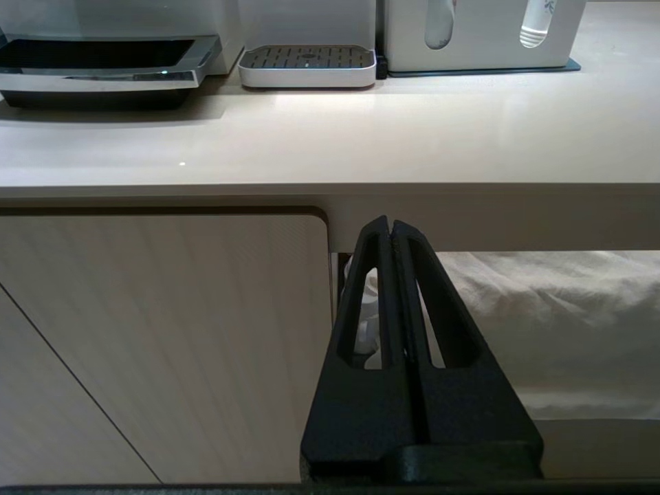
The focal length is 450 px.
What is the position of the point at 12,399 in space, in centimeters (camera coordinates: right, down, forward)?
(-53.5, 25.6, 77.6)

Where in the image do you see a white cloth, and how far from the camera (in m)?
[599,329], 0.762 m

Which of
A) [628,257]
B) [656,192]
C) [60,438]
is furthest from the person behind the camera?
[60,438]

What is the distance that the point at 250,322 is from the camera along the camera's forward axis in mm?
604

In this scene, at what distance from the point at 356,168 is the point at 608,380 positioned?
2.177ft

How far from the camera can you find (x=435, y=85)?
629mm

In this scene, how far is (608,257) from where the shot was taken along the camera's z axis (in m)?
0.787

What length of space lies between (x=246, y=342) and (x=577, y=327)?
566mm

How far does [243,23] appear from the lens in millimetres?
645

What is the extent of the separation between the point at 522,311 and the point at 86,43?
30.52 inches

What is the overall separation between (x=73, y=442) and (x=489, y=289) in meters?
0.846

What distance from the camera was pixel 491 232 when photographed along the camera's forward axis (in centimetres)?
49.6

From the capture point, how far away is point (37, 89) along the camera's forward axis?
540 mm

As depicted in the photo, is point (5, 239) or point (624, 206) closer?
point (624, 206)

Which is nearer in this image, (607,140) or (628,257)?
(607,140)

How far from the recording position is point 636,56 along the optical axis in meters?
0.698

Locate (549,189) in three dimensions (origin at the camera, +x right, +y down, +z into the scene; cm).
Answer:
(22.6, -6.0, 45.3)

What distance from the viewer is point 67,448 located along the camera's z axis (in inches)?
36.02
